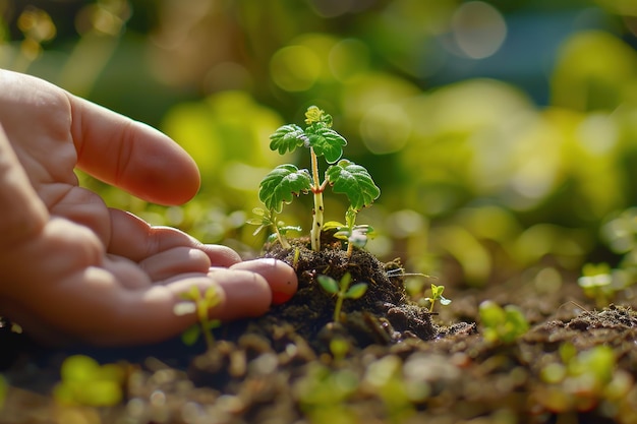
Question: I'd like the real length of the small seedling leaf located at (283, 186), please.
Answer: 0.025 m.

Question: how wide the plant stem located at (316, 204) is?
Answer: 0.003 m.

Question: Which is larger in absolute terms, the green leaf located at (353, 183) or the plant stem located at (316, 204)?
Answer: The plant stem.

